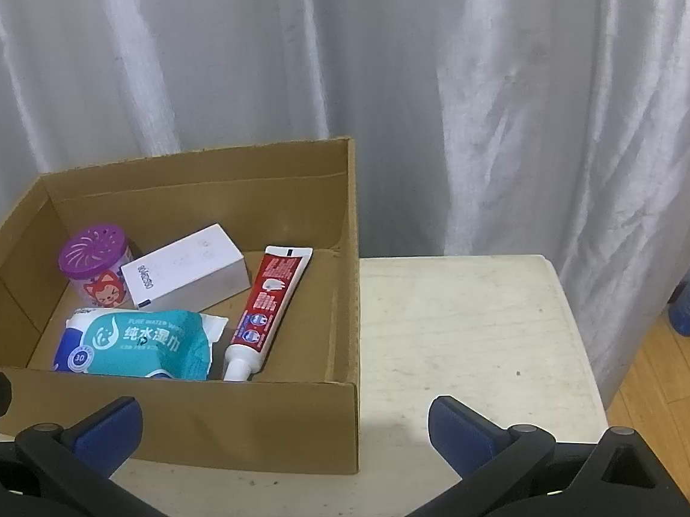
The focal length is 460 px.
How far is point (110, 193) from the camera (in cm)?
41.6
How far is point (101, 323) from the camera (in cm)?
30.5
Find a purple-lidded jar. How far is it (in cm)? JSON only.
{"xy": [91, 259], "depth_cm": 36.9}
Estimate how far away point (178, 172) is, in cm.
39.6
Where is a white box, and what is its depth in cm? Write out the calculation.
Location: (201, 269)
Edge pixels: (132, 300), (240, 252)
Apparent size = √((240 − 132)² + (300 − 252)²) = 118 px
True size ≈ 9.6 cm
Depth = focal length × true size / apparent size = 460 × 9.6 / 118 = 37.4 cm
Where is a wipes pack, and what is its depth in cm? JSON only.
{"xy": [118, 343], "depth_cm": 29.2}
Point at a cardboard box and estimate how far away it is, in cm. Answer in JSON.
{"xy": [291, 418], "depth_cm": 24.0}
